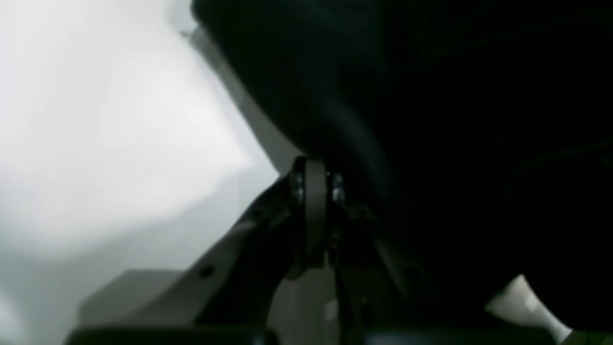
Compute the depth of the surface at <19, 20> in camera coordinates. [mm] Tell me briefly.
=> The scene depth at the surface at <19, 20> is 88 millimetres.
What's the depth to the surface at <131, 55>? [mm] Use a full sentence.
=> By my estimate, the surface at <131, 55> is 99 millimetres from the camera.
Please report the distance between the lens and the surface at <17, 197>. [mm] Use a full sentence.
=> In this image, the depth of the surface at <17, 197> is roughly 89 millimetres.
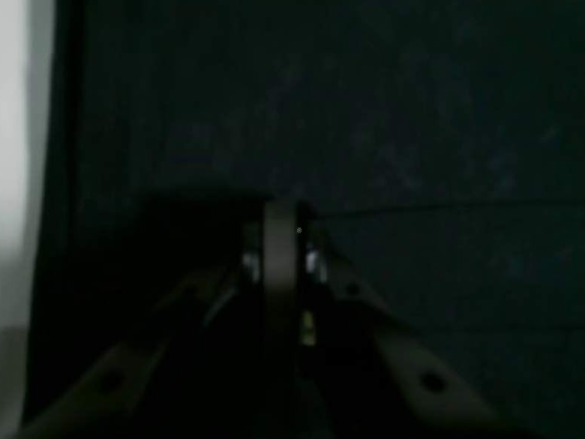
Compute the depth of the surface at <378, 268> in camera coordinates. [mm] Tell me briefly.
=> The scene depth at the surface at <378, 268> is 126 millimetres.
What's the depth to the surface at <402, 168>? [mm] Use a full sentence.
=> By my estimate, the surface at <402, 168> is 134 millimetres from the camera.
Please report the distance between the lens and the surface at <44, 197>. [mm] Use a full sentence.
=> In this image, the depth of the surface at <44, 197> is roughly 118 millimetres.
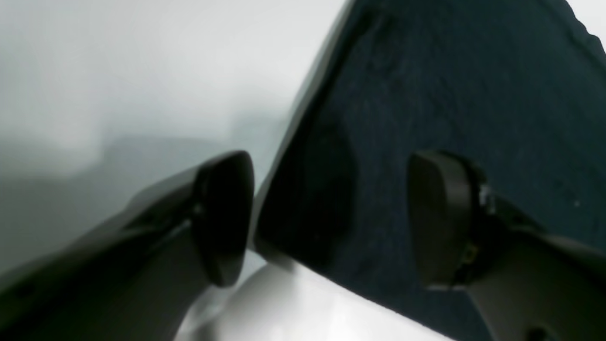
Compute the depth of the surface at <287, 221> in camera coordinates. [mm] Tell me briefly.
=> The scene depth at the surface at <287, 221> is 127 millimetres.
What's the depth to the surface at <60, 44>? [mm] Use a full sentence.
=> By my estimate, the surface at <60, 44> is 109 millimetres from the camera.
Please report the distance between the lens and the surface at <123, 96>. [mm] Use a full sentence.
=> In this image, the depth of the surface at <123, 96> is roughly 113 millimetres.
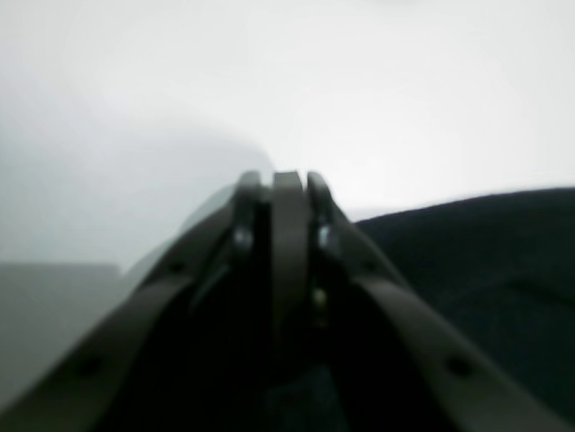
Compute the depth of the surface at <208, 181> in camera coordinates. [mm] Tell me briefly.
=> The scene depth at the surface at <208, 181> is 130 millimetres.
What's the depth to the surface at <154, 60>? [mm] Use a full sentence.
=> By my estimate, the surface at <154, 60> is 133 millimetres from the camera.
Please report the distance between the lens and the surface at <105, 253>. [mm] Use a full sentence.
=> In this image, the depth of the surface at <105, 253> is roughly 128 millimetres.
